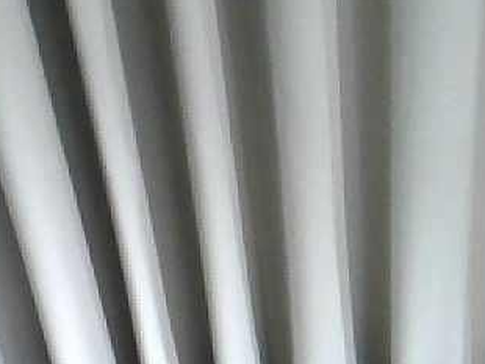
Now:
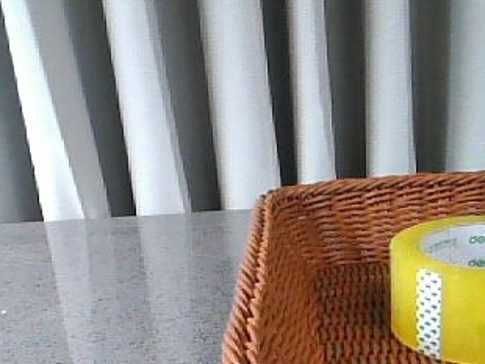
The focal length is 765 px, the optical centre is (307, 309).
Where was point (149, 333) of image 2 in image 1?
out of view
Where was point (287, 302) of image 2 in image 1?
out of view
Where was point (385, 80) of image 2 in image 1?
[231, 338]
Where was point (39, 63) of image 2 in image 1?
out of view
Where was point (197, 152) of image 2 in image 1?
out of view
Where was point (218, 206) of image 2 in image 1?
out of view
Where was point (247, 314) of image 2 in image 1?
out of view
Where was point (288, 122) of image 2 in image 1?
out of view
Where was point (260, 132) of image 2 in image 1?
out of view
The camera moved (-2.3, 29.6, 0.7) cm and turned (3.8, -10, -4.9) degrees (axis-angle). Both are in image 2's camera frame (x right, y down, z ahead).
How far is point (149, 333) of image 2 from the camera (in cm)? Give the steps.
In image 1: out of view, so can't triangulate
Depth by eye ≈ 50.7 cm
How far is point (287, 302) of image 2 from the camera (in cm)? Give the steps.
In image 1: out of view, so can't triangulate
Depth by eye ≈ 41.9 cm
